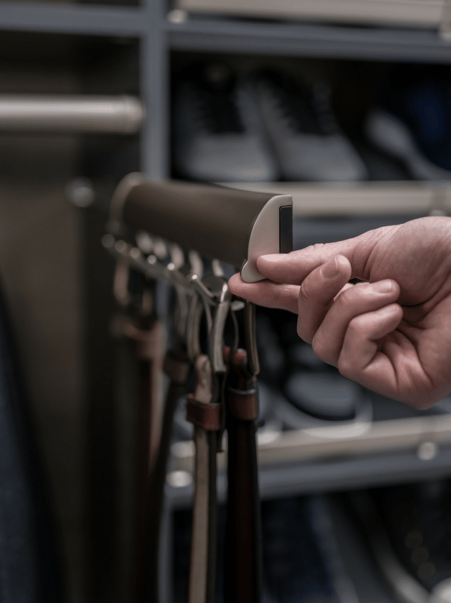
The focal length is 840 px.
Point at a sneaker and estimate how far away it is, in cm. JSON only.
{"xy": [218, 129], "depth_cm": 97.2}
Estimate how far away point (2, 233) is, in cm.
113.8
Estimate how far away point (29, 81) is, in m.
1.108
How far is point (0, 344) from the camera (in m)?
0.753
